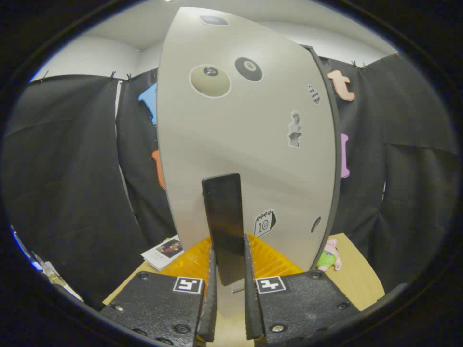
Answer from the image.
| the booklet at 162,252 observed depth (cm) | 58.4 |
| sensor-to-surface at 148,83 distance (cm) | 83.5 |
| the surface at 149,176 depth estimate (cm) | 88.5 |
